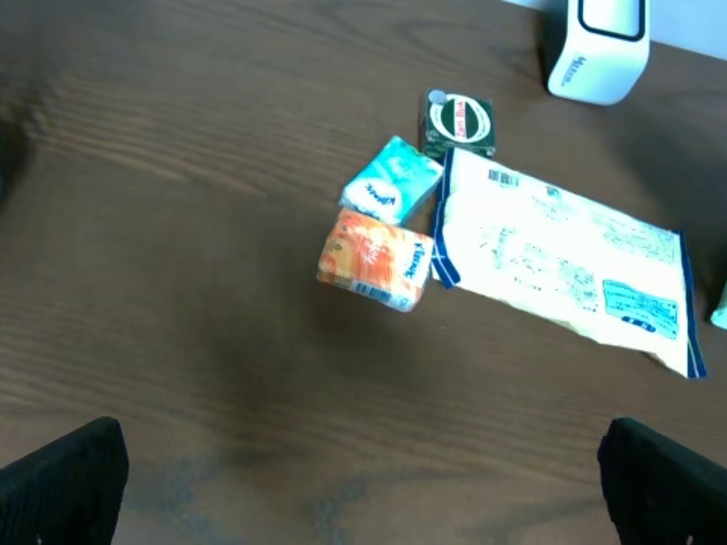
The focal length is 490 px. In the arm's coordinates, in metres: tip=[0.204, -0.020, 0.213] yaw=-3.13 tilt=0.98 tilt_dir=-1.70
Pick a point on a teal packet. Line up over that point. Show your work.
Teal packet: pixel (388, 189)
Spot straight below the gripper: (279, 511)
Error right in the picture ~ 0.062 m
Error up in the picture ~ 0.217 m
Picture right, in the arm's axes = (cos(yaw), sin(yaw)) = (cos(-3.13), sin(-3.13)) = (-1.000, -0.012)
Picture up, in the arm's axes = (-sin(yaw), cos(yaw)) = (0.012, -1.000)
Move = error right * picture right + error up * picture up = 0.062 * (-1.000, -0.012) + 0.217 * (0.012, -1.000) = (-0.059, -0.218) m
Target = tip + move = (0.204, -0.020) + (-0.059, -0.218) = (0.145, -0.238) m
Distance to move = sqrt((-0.059)**2 + (-0.218)**2) = 0.226 m
Lined up already (within 0.02 m)? 0.226 >= 0.02, so no
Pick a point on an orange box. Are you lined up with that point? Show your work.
Orange box: pixel (374, 259)
Spot straight below the gripper: (279, 511)
Error right in the picture ~ 0.052 m
Error up in the picture ~ 0.158 m
Picture right, in the arm's axes = (cos(yaw), sin(yaw)) = (cos(-3.13), sin(-3.13)) = (-1.000, -0.012)
Picture up, in the arm's axes = (-sin(yaw), cos(yaw)) = (0.012, -1.000)
Move = error right * picture right + error up * picture up = 0.052 * (-1.000, -0.012) + 0.158 * (0.012, -1.000) = (-0.050, -0.159) m
Target = tip + move = (0.204, -0.020) + (-0.050, -0.159) = (0.154, -0.179) m
Distance to move = sqrt((-0.050)**2 + (-0.159)**2) = 0.167 m
Lined up (within 0.02 m)? 0.167 >= 0.02, so no
